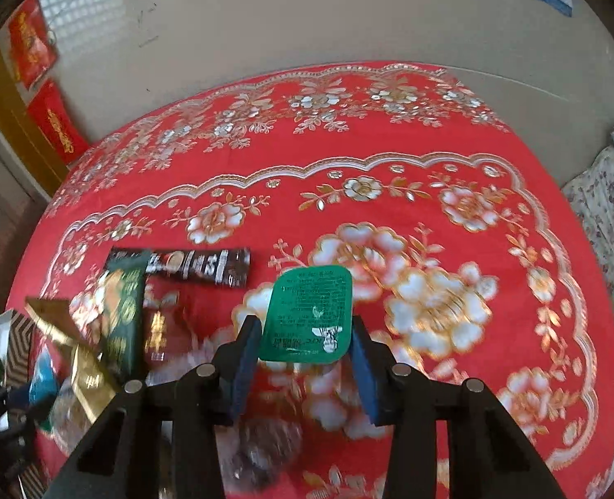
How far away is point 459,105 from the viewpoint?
0.245 metres

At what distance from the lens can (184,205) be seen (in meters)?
0.208

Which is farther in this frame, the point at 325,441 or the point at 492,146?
the point at 492,146

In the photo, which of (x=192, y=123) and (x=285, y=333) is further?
(x=192, y=123)

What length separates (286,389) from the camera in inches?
4.64

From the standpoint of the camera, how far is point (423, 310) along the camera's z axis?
12.9cm

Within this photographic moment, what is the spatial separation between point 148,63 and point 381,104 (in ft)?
1.470

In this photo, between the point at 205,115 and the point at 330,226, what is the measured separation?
0.287 m

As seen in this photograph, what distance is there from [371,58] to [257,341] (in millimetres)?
490

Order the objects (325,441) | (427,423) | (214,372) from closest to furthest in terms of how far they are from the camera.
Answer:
(427,423), (214,372), (325,441)

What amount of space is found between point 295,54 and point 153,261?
420 millimetres

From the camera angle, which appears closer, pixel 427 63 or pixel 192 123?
pixel 192 123

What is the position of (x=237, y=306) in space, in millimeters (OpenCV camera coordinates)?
(-43, 35, 148)

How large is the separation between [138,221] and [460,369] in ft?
0.940

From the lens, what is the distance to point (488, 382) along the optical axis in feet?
0.322

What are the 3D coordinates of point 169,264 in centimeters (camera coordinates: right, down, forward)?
(-9.8, 1.0, 16.2)

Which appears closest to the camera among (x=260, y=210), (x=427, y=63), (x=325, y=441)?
(x=325, y=441)

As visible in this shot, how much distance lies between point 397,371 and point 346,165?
170 mm

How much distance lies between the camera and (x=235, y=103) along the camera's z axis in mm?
320

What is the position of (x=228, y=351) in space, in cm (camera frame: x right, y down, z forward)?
(-2.8, 3.7, 8.3)

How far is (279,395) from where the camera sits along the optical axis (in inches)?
4.60

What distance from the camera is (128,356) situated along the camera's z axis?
10.6 cm

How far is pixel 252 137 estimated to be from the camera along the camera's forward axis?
251mm
